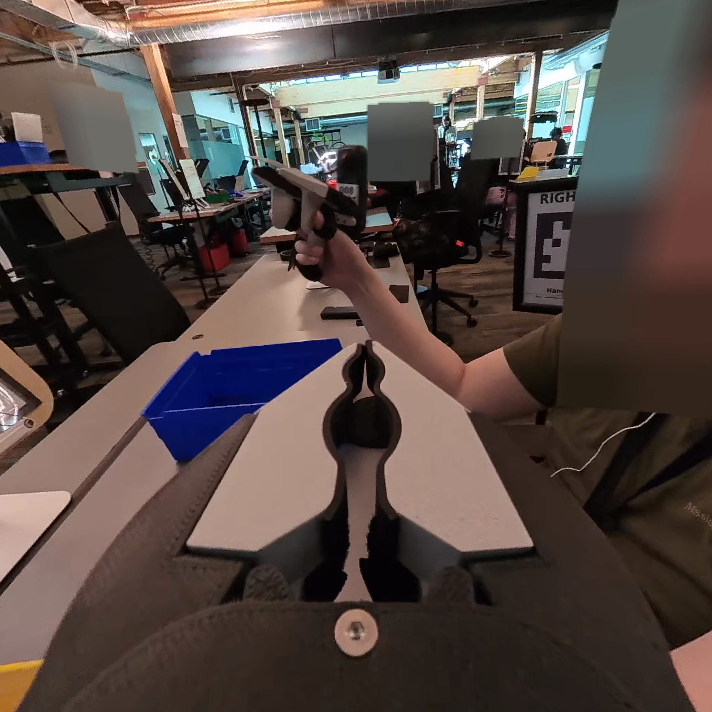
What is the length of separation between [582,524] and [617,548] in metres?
0.41

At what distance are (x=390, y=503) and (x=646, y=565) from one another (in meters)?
0.41

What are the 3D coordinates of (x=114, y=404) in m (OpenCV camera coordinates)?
(-0.493, 0.106, 0.765)

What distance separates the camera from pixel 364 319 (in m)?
0.56

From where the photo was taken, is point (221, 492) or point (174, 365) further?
point (174, 365)

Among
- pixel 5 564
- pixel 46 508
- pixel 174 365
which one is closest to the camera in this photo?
pixel 5 564

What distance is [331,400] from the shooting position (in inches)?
3.97

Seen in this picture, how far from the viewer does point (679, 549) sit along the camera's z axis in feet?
0.98

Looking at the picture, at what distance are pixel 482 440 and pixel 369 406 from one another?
1.808 feet

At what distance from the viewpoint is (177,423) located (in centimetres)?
54.0

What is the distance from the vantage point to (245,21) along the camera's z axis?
5.05 metres

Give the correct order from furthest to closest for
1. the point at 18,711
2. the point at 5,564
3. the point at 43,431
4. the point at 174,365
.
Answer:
the point at 43,431
the point at 174,365
the point at 5,564
the point at 18,711

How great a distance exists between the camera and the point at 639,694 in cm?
4.3

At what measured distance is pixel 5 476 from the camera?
597 millimetres

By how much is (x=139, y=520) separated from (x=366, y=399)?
23.18 inches

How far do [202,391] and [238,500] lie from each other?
0.69 metres

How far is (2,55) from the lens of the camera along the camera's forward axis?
536.9 centimetres

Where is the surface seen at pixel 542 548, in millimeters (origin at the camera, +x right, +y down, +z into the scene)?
(33, 34, 61)

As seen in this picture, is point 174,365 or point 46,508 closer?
point 46,508

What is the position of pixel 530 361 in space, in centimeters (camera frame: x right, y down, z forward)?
(24.1, 1.1, 49.3)

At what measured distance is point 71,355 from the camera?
8.146ft

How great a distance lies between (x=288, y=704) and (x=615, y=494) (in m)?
0.44
